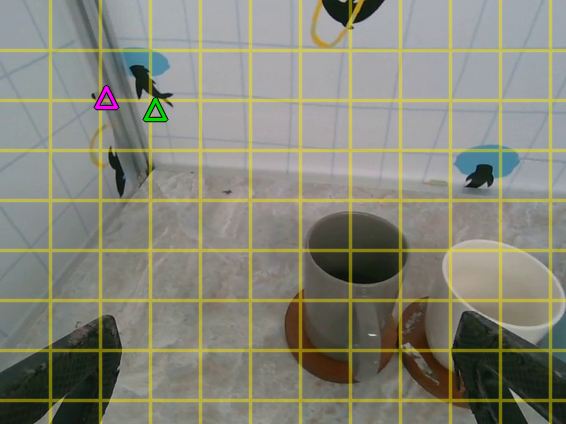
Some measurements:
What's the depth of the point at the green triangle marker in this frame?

I'd say 0.560 metres.

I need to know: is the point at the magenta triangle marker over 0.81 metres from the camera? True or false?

false

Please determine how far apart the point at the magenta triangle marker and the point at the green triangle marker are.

Estimated: 0.072 metres.

